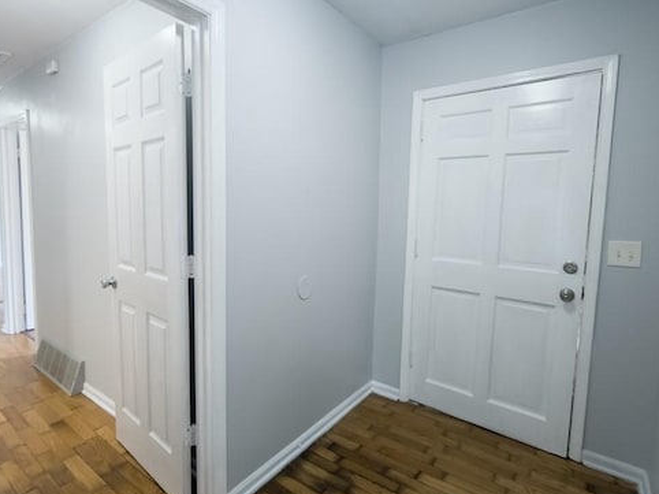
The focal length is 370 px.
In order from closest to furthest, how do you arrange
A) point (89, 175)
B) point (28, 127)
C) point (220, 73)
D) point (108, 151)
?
point (220, 73) → point (108, 151) → point (89, 175) → point (28, 127)

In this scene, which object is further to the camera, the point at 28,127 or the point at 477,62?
the point at 28,127

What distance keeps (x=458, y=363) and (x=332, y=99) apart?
69.3 inches

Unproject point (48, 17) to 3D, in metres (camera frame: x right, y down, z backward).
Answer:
(-1.62, -1.32, -2.07)

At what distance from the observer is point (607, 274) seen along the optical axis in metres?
1.85

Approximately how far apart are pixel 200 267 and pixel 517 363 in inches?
71.6

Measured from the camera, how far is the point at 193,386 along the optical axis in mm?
1606

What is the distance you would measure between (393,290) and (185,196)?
5.15 ft

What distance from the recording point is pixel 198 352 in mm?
1517

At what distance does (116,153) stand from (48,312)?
185cm

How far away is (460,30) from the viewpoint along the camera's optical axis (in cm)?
215

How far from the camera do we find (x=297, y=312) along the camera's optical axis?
1.93 m

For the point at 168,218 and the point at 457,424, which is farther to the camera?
the point at 457,424

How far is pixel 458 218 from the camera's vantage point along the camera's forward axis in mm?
2252

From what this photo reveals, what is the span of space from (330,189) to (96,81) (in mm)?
1545

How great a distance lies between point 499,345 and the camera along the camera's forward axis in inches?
86.0

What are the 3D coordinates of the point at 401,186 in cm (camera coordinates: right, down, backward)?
(47, -40, -245)

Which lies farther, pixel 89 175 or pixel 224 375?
pixel 89 175

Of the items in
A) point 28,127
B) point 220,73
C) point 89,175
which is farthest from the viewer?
point 28,127

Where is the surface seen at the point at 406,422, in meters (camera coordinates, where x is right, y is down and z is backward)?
(0.48, 1.09, -2.33)

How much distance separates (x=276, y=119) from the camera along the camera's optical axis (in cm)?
167

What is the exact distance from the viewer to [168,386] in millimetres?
1636

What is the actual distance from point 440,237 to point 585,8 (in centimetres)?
134
